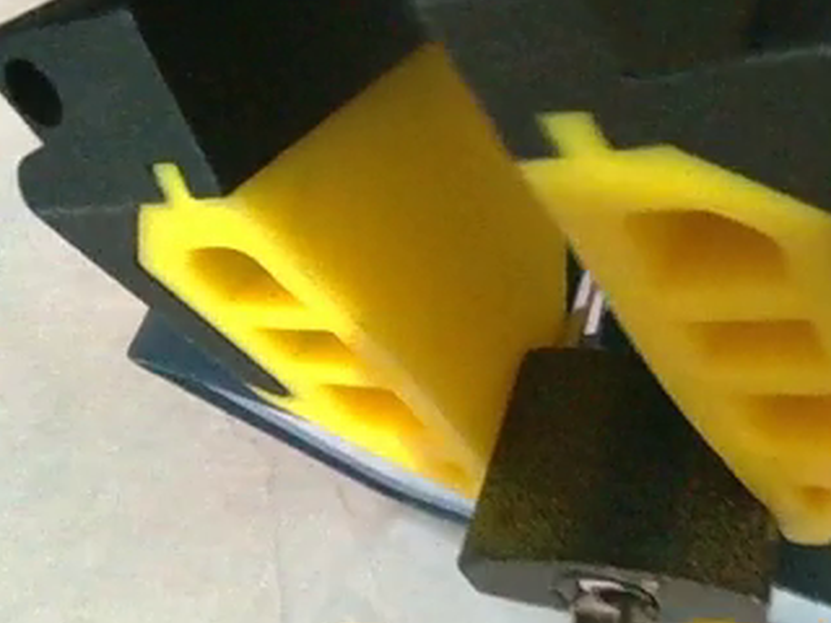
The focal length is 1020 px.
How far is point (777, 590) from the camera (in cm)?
12.1
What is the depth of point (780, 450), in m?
0.089
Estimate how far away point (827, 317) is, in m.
0.070
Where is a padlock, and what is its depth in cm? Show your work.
Pixel: (614, 497)
Edge pixels: (494, 457), (772, 522)
Size in the image = √((772 - 494)² + (522 - 457)²) = 285 px
Physical size ≈ 3.0 cm
Distance from the camera = focal length × physical size / size in the image = 1020 × 3.0 / 285 = 10.7 cm
